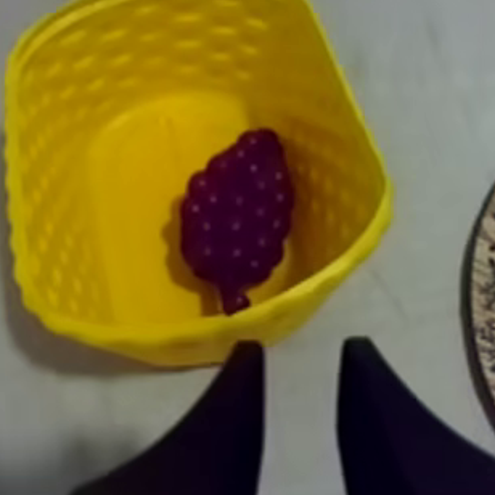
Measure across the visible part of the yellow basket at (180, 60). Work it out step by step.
Actual size: about 19.1 cm
Opposite edges: (11, 228), (355, 106)
Apparent size = sqrt((355 - 11)^2 + (228 - 106)^2) = 365 px
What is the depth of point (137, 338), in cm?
26.8
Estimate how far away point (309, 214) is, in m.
0.391
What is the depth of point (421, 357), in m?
0.381
